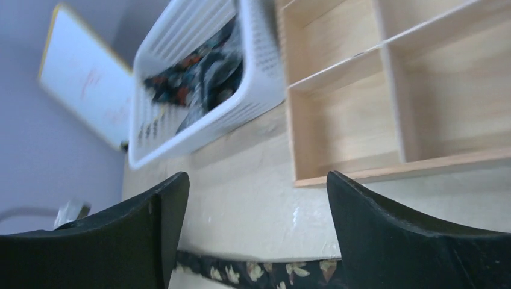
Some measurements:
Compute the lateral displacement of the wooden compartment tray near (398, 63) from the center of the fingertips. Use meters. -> right 0.128
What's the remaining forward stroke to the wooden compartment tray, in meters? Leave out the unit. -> 0.127
